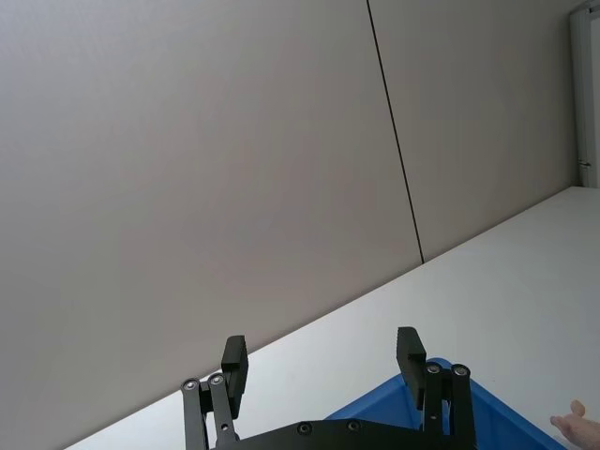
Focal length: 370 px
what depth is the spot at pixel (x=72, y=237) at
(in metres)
0.450 metres
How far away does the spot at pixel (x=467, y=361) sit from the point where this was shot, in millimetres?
445 millimetres
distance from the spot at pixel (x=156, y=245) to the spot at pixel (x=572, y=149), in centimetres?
85.8 centimetres
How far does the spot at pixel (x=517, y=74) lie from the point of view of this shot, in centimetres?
69.5 centimetres
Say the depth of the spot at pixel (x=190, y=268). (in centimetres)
51.3 centimetres
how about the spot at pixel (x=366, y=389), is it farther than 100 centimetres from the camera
no
